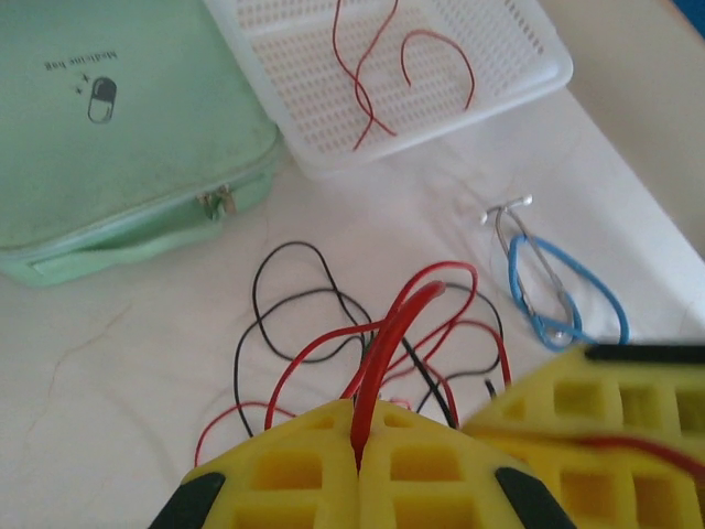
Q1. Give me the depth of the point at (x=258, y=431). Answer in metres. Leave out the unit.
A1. 0.376

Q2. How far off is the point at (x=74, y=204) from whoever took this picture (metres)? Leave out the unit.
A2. 0.307

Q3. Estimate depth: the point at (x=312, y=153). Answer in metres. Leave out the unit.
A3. 0.355

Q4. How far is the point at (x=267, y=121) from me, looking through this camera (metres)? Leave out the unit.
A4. 0.365

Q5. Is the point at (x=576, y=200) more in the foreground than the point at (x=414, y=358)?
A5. no

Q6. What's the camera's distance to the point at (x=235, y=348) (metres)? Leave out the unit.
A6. 0.392

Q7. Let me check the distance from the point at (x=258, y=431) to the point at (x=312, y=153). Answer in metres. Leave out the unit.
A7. 0.242

